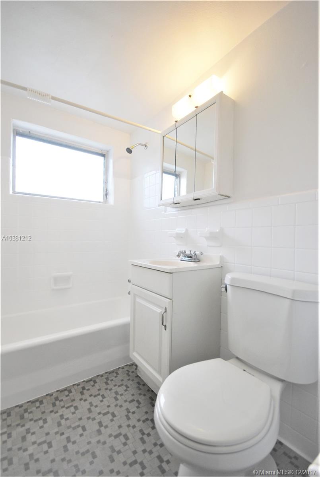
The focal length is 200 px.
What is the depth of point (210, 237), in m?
1.30
